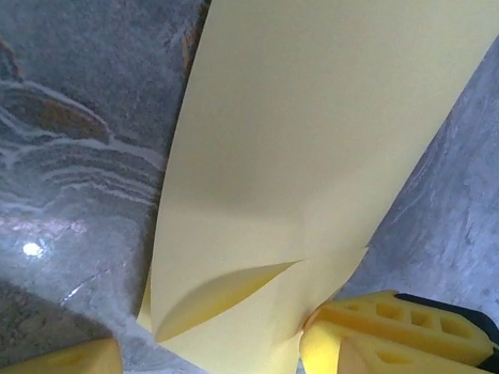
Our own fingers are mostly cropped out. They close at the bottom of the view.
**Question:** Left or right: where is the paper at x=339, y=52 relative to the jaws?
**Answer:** right

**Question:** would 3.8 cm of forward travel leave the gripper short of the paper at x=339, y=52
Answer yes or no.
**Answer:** no

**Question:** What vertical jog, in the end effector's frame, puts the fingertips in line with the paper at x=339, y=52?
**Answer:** 6.2 cm up

